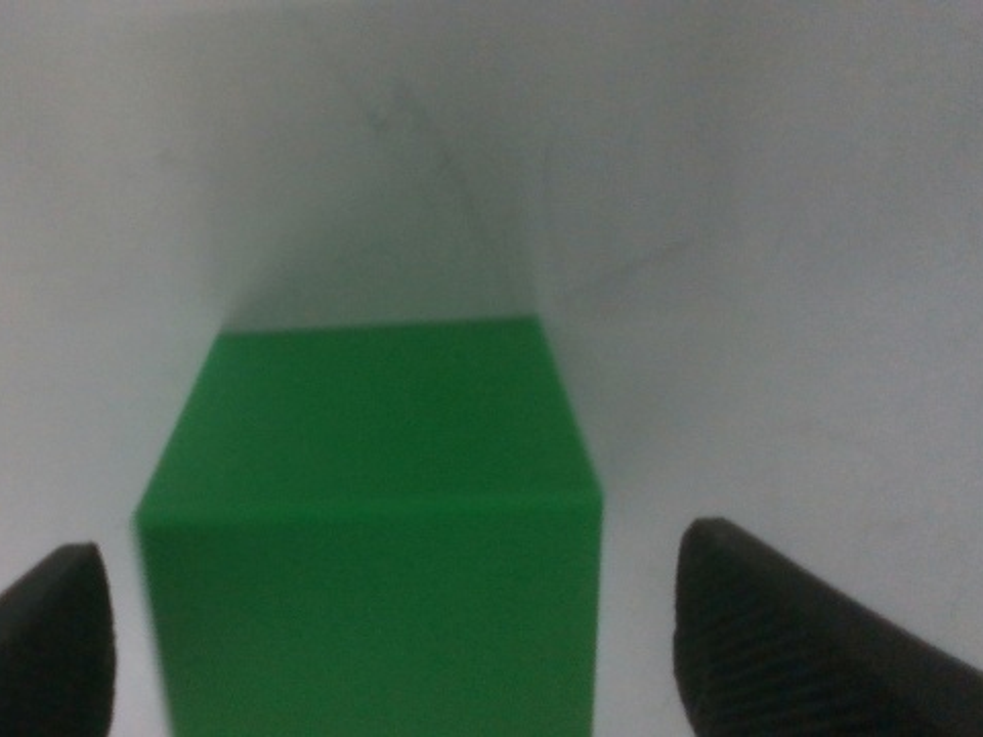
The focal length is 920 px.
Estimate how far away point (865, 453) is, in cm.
14.3
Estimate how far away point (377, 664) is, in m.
0.104
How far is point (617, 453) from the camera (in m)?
0.143
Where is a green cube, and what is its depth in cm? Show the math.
Position in the image: (367, 521)
Opposite edges: (138, 527), (599, 527)
Apparent span = 599 − 138 = 461 px
Real span ≈ 5.1 cm
Depth = focal length × real span ÷ apparent span = 920 × 5.1 ÷ 461 = 10.2 cm
